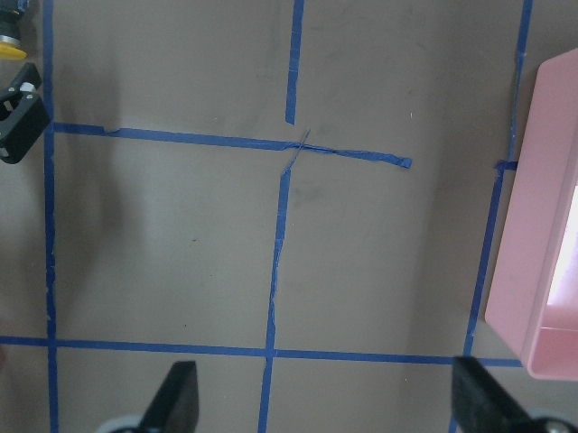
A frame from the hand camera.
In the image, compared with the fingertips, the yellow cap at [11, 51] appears higher.
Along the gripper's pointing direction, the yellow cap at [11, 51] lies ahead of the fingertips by 0.239 m.
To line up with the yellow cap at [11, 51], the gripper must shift left.
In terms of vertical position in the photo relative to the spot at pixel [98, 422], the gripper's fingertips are further up.
